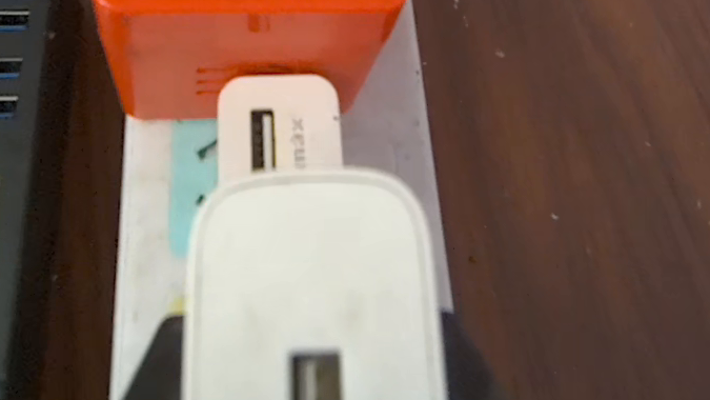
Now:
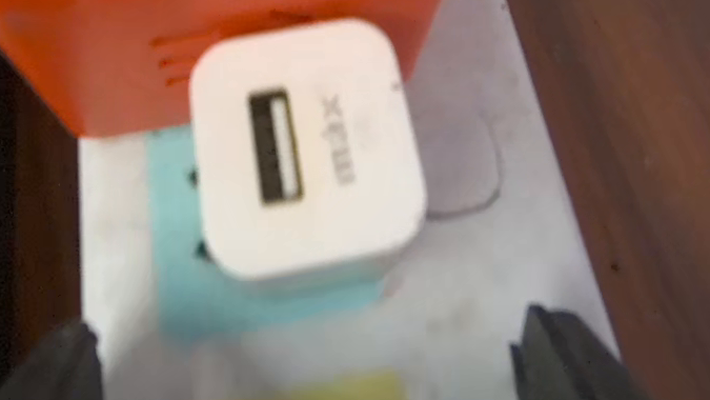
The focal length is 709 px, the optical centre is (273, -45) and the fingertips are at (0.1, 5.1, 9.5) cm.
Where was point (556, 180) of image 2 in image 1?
[428, 193]
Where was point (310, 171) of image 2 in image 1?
[281, 159]
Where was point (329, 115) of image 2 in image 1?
[296, 129]
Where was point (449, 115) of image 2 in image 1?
[370, 137]
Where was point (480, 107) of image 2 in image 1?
[390, 136]
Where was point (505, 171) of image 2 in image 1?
[402, 180]
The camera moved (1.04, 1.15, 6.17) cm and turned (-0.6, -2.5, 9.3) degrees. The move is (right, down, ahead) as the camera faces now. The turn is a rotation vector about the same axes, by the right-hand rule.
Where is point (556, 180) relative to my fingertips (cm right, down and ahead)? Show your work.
Same point in image 1: (428, 193)
Lens distortion: small
Corrected for the turn = (428, 193) rotated by (0.6, 2.5, -9.3) degrees = (496, 157)
Shift in x = 496 - 556 = -60 px
Pixels from centre = 496 - 273 = 223 px
Depth = (focal length × move right - pixels from centre × move ahead) / shift = (709 × 1.04 - 223 × 6.17) / (-60) = (737.36 - 1375.91) / (-60) = -638.55 / (-60) = 10.6 cm
Right of the camera ≈ 4.3 cm
Down from the camera ≈ 3.2 cm
From the fingertips = (right, down, depth) - fingertips = (4.3, 3.2, 10.6) - (0.1, 5.1, 9.5) = (4.2, -1.9, 1.1) cm
Would the fingertips close on that exact spot? no
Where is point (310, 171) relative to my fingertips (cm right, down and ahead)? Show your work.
Same point in image 1: (281, 159)
Lens distortion: small
Corrected for the turn = (281, 159) rotated by (0.6, 2.5, -9.3) degrees = (344, 145)
Shift in x = 344 - 310 = 34 px
Pixels from centre = 344 - 273 = 71 px
Depth = (focal length × move right - pixels from centre × move ahead) / shift = (709 × 1.04 - 71 × 6.17) / 34 = (737.36 - 438.07) / 34 = 299.29 / 34 = 8.8 cm
Right of the camera ≈ 0.5 cm
Down from the camera ≈ 2.5 cm
From the fingertips = (right, down, depth) - fingertips = (0.5, 2.5, 8.8) - (0.1, 5.1, 9.5) = (0.4, -2.6, -0.7) cm
Would the fingertips close on that exact spot? no
